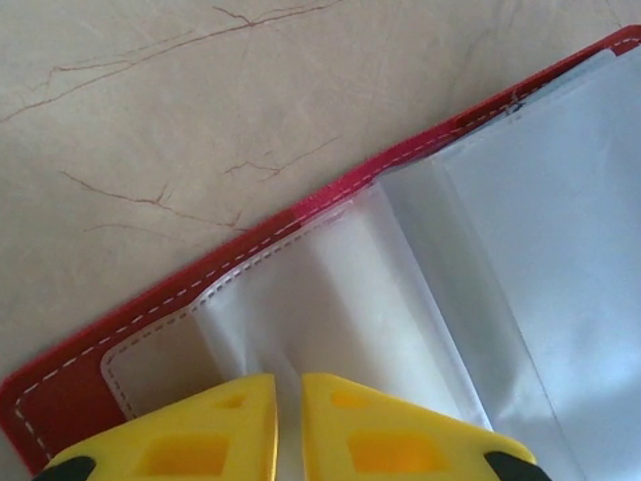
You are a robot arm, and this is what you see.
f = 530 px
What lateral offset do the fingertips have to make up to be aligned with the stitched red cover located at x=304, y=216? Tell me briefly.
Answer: Around 0.4 centimetres to the right.
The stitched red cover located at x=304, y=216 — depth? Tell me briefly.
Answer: 10.5 centimetres from the camera.
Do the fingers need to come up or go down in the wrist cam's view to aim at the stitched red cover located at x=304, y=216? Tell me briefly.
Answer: Looks like up.
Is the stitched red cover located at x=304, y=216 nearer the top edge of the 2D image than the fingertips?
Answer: Yes.
